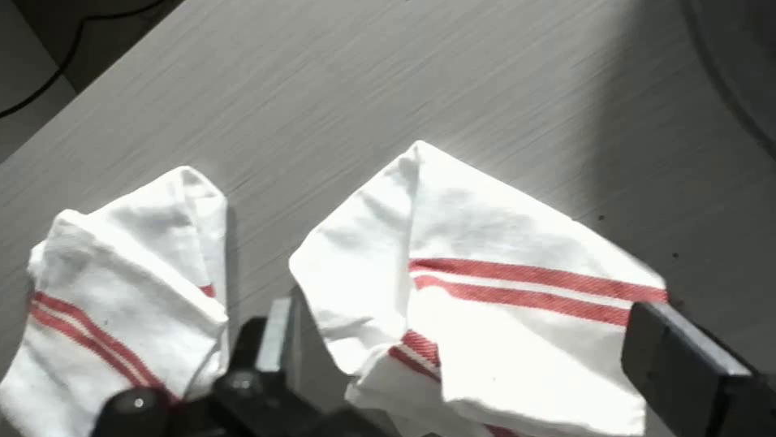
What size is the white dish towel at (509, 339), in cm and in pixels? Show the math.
Actual size ≈ 21.9 cm
Opposite edges: (310, 233), (643, 410)
Size in pixels = √((643 - 310)² + (410 - 233)²) = 377 px
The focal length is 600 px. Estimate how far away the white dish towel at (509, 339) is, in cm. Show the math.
Depth = focal length × actual size / size in pixels = 600 × 21.9 / 377 = 34.9 cm
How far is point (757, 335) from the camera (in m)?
0.34
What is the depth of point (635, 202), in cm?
33.7
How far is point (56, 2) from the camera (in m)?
1.33
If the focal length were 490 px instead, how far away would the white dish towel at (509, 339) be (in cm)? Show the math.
Depth = focal length × actual size / size in pixels = 490 × 21.9 / 377 = 28.5 cm
